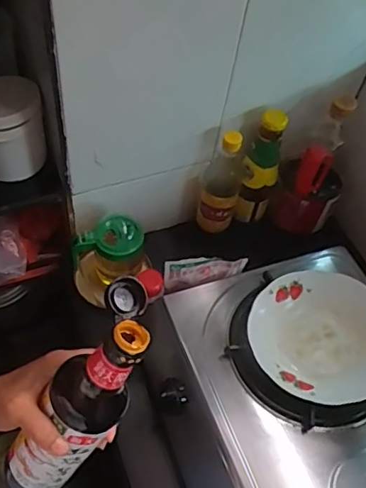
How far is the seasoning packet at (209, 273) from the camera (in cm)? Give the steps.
Opposite edges: (163, 277), (245, 267)
Physical size ≈ 13.1 cm
Size in the image = √((245 − 163)² + (277 − 267)²) = 83 px
Focal length ≈ 520 px
Depth = focal length × physical size ÷ size in the image = 520 × 13.1 ÷ 83 = 82.1 cm
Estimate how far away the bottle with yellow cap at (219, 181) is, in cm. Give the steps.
Opposite edges: (233, 129), (210, 233)
Physical size ≈ 18.6 cm
Size in the image = √((233 − 210)² + (233 − 129)²) = 107 px
Depth = focal length × physical size ÷ size in the image = 520 × 18.6 ÷ 107 = 90.4 cm
